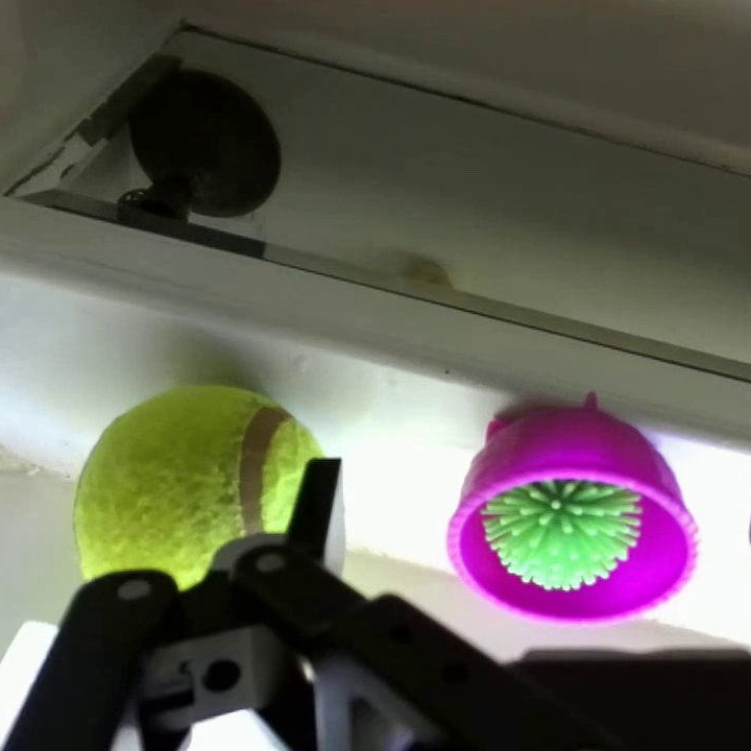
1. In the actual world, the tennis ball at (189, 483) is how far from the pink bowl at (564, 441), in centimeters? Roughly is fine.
9
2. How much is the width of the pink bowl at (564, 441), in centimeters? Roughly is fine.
6
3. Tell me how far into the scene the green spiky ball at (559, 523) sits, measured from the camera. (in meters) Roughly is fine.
0.19
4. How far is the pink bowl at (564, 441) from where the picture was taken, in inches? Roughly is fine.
7
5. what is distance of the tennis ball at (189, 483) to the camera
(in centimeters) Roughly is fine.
17
